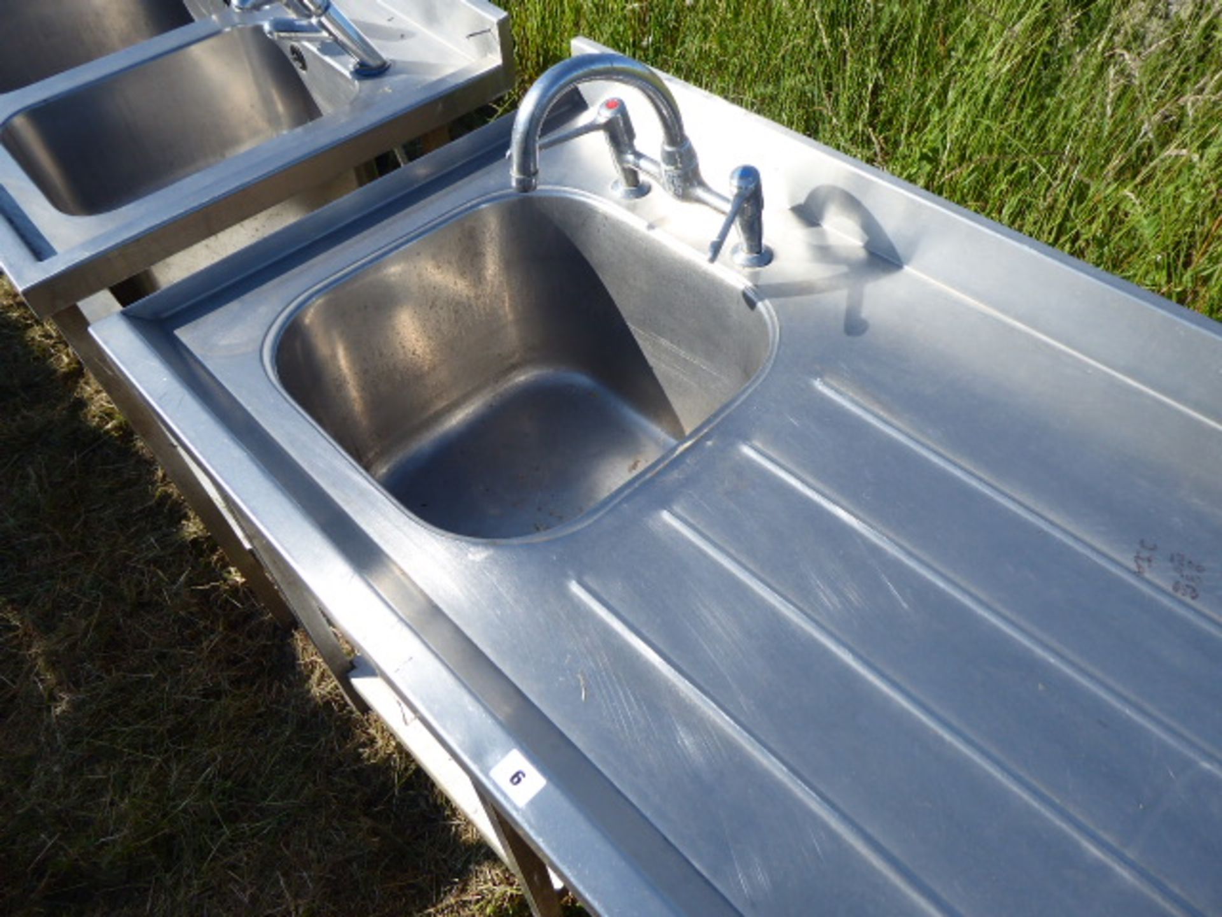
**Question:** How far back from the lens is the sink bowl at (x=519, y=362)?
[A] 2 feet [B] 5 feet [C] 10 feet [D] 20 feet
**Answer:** B

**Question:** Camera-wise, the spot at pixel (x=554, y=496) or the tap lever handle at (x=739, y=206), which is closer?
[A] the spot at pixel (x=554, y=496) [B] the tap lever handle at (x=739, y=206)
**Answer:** B

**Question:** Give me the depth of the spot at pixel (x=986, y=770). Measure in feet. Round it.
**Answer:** 3 feet.

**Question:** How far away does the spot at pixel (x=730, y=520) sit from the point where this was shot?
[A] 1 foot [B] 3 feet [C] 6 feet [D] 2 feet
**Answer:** B

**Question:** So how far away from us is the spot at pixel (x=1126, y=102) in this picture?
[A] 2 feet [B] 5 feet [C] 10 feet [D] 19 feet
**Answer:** B

